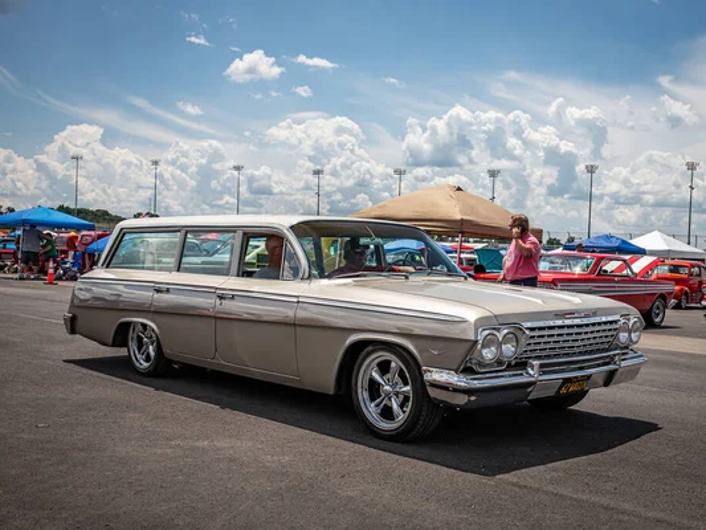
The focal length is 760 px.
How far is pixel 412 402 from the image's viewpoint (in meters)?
5.25

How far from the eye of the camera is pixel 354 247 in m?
6.59

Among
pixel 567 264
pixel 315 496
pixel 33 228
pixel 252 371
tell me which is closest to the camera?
pixel 315 496

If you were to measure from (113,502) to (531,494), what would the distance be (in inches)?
91.9

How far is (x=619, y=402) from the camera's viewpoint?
7.18 metres

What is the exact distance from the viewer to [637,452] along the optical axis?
5.40m

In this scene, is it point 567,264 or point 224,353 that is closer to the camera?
point 224,353

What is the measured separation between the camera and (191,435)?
18.3ft

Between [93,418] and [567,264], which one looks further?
[567,264]

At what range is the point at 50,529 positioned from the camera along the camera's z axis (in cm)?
376

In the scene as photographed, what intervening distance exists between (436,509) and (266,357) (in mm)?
2516

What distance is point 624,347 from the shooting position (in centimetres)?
607

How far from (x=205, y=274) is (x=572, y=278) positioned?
9.00 meters

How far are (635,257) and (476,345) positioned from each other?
22.3 m

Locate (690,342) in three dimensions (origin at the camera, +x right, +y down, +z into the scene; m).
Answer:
(6.00, 1.38, 13.48)

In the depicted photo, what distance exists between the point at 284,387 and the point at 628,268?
1072 cm

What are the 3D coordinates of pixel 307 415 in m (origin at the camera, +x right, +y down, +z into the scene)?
(-0.37, 1.24, 6.28)

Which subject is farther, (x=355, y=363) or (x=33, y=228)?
(x=33, y=228)

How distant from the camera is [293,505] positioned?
413cm

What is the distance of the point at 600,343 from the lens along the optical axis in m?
5.85

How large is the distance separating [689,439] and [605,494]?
1.82 m

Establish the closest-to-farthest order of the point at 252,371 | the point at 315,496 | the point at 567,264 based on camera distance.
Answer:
the point at 315,496
the point at 252,371
the point at 567,264

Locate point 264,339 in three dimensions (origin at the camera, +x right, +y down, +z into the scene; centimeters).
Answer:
(-73, 61, 627)
